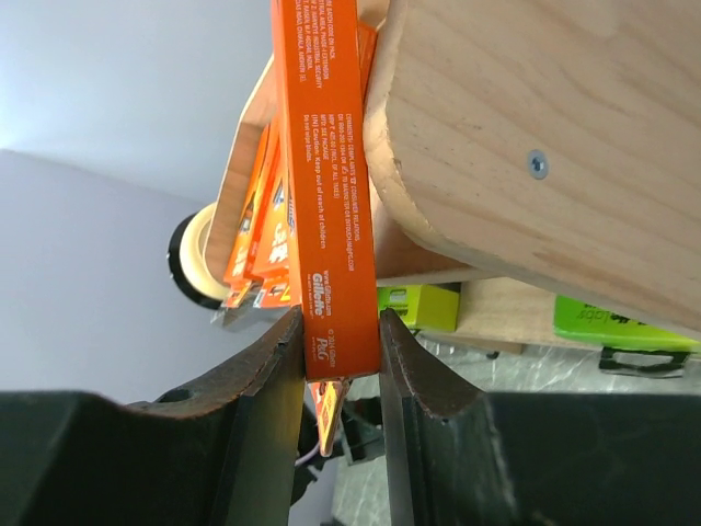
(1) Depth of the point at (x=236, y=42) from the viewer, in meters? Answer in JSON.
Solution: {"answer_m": 0.584}
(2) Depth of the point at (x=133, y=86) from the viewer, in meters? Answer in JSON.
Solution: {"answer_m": 0.671}
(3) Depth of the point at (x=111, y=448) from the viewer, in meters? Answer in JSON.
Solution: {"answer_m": 0.037}
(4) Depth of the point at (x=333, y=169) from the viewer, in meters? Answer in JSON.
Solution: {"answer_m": 0.133}
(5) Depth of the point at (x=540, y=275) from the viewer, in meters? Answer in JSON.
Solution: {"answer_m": 0.141}
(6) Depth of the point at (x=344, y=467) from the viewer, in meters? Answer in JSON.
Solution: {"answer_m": 1.040}
